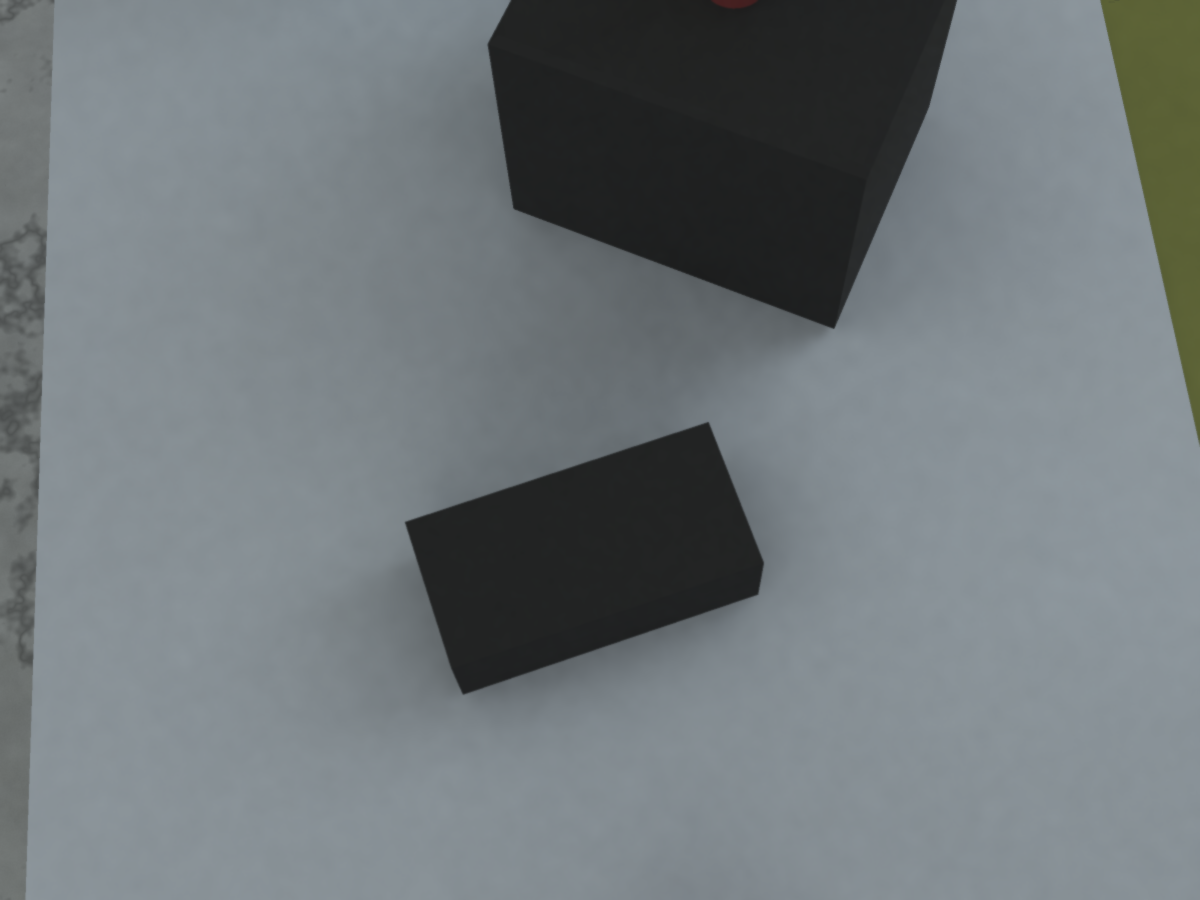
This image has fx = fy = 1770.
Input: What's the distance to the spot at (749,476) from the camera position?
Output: 17.9 in
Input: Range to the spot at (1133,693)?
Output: 17.0 in
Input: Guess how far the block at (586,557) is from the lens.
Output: 16.5 in
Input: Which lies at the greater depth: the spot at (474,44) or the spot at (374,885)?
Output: the spot at (474,44)
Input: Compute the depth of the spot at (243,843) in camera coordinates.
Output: 16.7 in
